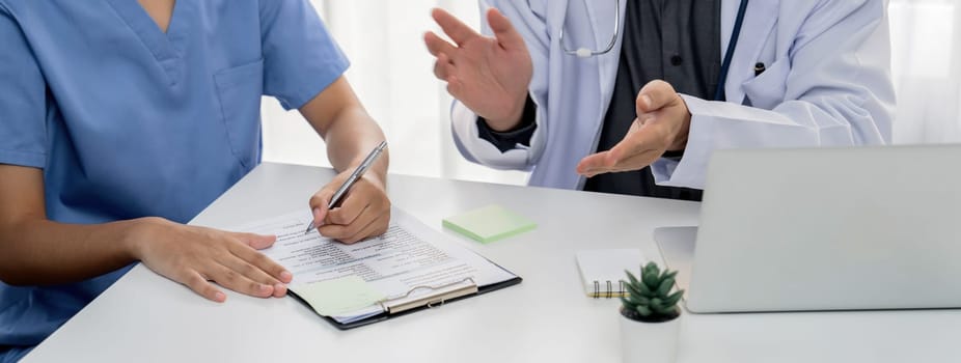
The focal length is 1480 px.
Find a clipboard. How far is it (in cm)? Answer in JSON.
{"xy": [385, 268], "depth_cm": 149.3}
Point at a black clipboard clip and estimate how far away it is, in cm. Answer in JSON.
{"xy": [429, 298], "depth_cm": 142.2}
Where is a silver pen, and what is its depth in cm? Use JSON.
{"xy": [352, 179], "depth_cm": 162.5}
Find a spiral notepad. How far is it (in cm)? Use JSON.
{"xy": [607, 271], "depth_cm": 146.8}
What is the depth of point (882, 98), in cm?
175.7
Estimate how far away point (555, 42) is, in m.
1.89
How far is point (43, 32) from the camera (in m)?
1.63
